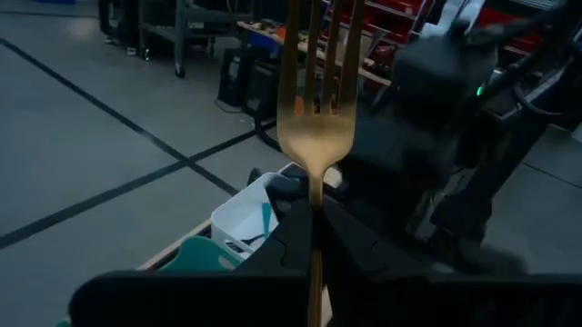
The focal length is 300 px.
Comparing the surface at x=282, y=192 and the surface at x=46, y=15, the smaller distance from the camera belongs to the surface at x=282, y=192.
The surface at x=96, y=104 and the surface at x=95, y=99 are 0.11 meters apart.
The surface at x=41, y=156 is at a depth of 1.73 meters.
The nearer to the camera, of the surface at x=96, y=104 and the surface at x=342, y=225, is the surface at x=342, y=225.
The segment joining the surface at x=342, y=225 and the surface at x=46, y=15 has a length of 5.45 meters.
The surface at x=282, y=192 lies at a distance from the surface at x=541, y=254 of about 2.75 meters.
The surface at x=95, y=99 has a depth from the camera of 2.47 meters.
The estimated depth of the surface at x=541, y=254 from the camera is 2.17 meters.
